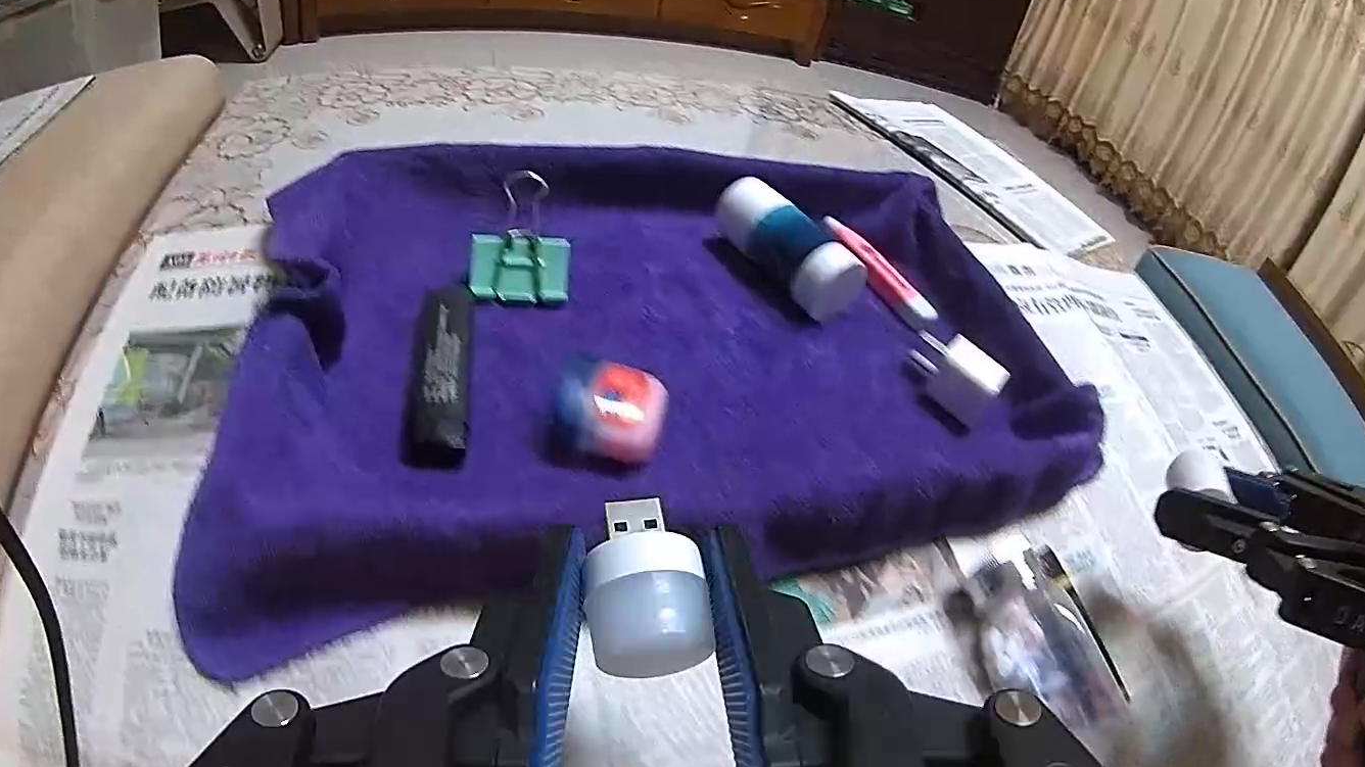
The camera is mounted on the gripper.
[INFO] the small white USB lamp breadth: 2.1 cm
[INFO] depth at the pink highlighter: 31.1 cm
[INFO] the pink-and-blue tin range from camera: 20.8 cm
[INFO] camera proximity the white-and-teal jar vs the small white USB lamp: the small white USB lamp
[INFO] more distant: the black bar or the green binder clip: the green binder clip
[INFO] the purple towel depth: 23.1 cm
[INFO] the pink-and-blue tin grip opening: 3.7 cm
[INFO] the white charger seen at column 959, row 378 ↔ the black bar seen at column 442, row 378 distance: 21.3 cm
